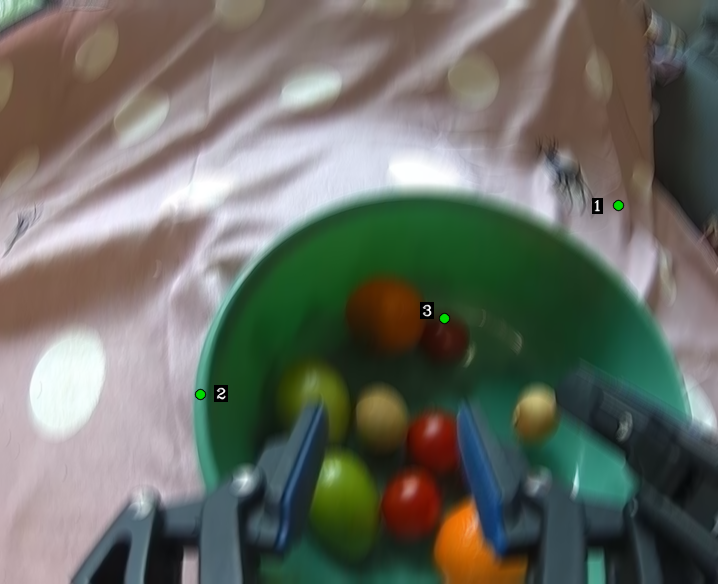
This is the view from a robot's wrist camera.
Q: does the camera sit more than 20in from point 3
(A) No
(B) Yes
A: A
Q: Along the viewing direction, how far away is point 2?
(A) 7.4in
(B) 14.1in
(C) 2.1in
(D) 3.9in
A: D
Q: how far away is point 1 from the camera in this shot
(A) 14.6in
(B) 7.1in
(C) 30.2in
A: A
